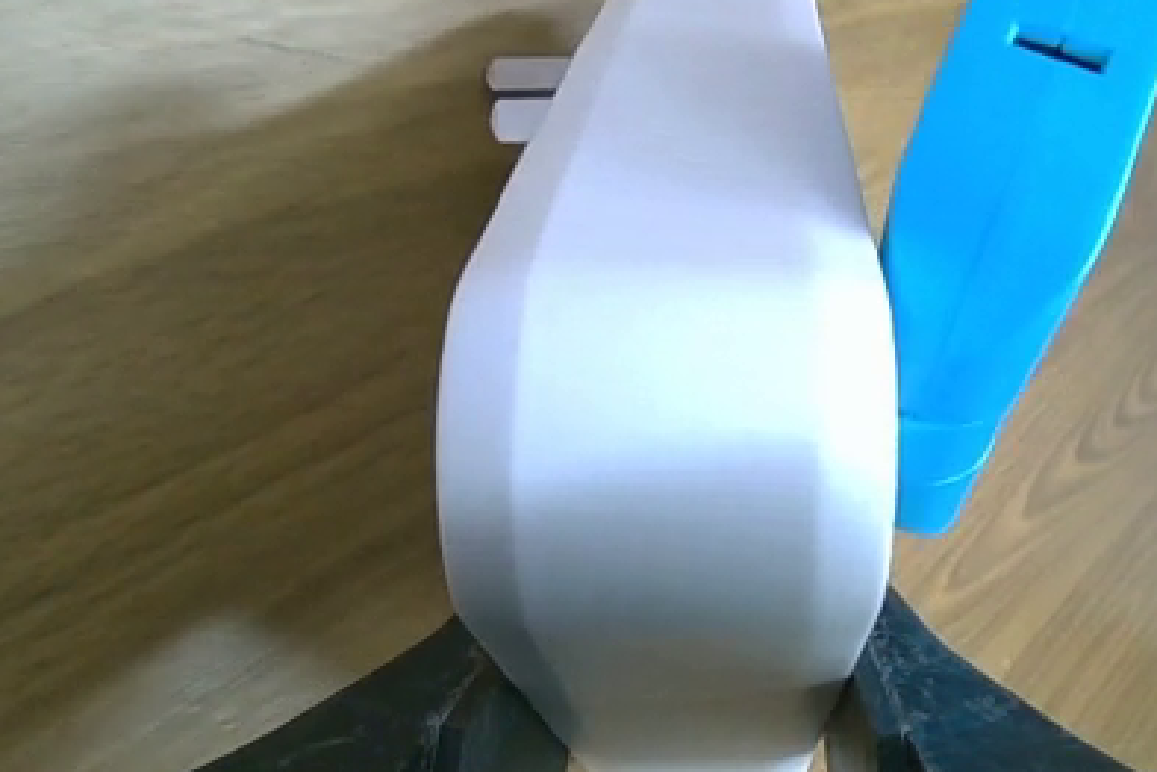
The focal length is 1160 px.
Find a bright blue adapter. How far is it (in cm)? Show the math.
Pixel: (1034, 119)
Endpoints: (911, 135), (1113, 216)
Apparent size = sqrt((1113 - 911)**2 + (216 - 135)**2) = 218 px
Real size ~ 1.6 cm
Depth = focal length * real size / apparent size = 1160 * 1.6 / 218 = 8.5 cm
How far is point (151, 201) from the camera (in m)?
0.14
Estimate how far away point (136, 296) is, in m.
0.14
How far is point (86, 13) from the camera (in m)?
0.13
